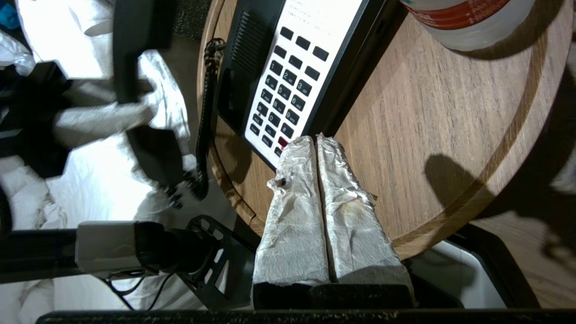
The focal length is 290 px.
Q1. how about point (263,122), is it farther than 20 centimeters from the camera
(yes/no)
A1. yes

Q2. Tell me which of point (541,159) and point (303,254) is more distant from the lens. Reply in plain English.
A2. The more distant is point (541,159).

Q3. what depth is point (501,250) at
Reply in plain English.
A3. 71.1 centimeters, roughly.

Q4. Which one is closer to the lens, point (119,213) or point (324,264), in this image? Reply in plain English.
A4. Point (324,264), by the look of it.

